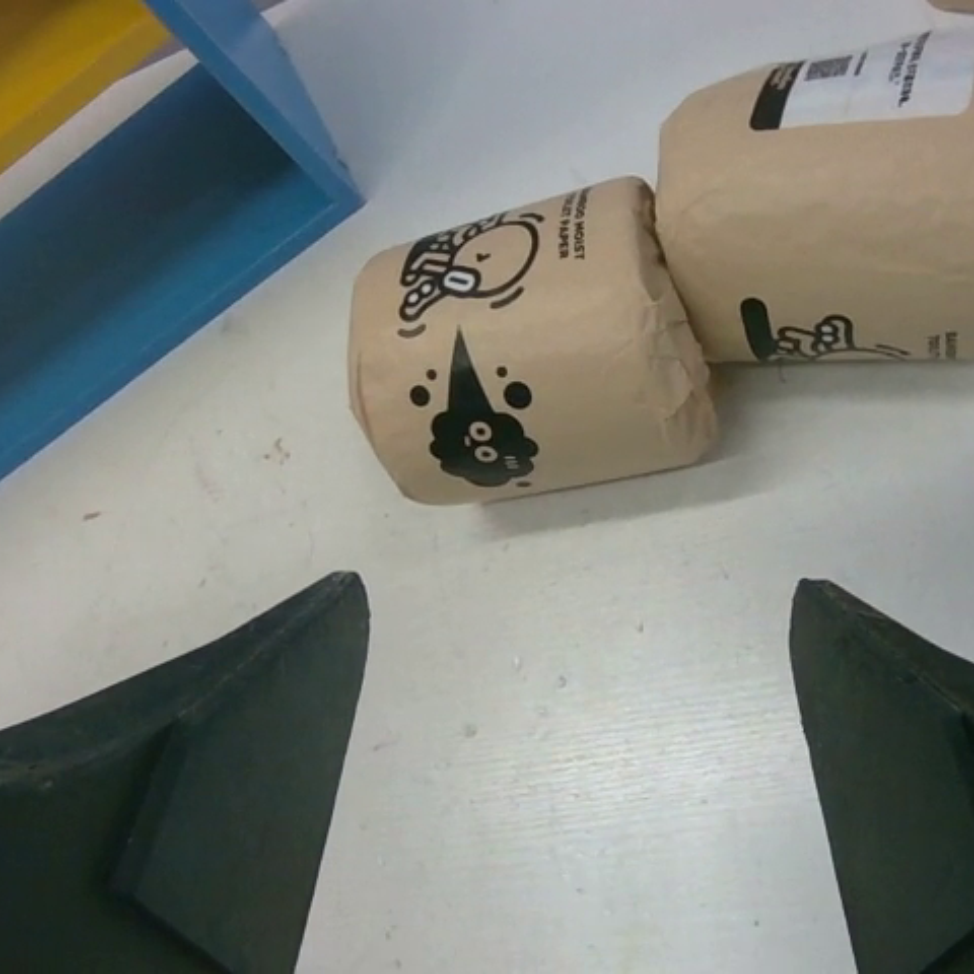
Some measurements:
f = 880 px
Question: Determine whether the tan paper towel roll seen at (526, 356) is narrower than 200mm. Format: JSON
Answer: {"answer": true}

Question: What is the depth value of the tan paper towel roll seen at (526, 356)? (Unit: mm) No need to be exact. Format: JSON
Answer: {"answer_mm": 296}

